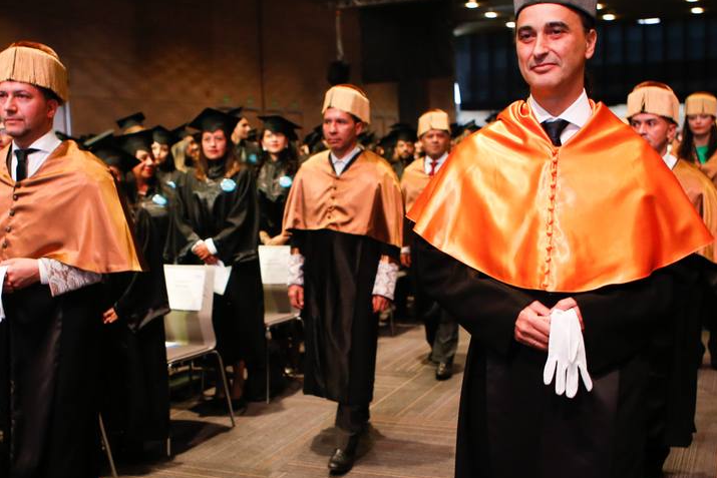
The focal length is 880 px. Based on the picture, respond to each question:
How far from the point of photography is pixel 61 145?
313 centimetres

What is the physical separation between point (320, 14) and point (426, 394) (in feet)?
41.2

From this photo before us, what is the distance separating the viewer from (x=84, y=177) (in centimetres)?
303

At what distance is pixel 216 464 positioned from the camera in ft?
15.4

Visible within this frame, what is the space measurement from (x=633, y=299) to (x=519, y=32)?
74cm

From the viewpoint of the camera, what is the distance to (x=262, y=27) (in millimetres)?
15480

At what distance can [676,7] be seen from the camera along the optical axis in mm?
22382

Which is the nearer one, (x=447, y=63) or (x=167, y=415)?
(x=167, y=415)

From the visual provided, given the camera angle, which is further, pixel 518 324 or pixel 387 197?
pixel 387 197

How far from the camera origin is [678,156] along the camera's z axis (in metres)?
4.86

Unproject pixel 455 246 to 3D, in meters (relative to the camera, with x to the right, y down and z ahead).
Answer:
(0.25, 0.02, 2.28)

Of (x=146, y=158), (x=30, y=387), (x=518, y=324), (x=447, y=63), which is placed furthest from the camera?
(x=447, y=63)

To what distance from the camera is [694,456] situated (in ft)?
15.4

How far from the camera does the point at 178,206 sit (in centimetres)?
583

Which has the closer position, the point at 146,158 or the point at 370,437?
the point at 370,437

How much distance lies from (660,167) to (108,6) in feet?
35.9

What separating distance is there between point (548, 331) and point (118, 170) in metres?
3.38

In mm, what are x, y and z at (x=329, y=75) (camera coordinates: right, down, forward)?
(-486, -2698, 14698)

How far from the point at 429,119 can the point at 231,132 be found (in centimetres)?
210

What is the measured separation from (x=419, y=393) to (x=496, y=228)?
13.0 ft

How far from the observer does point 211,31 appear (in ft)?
46.3

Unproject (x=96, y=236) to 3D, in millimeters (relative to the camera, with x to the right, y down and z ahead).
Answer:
(-891, -6, 2985)

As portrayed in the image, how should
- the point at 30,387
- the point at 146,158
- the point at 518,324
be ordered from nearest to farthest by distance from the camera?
the point at 518,324 → the point at 30,387 → the point at 146,158
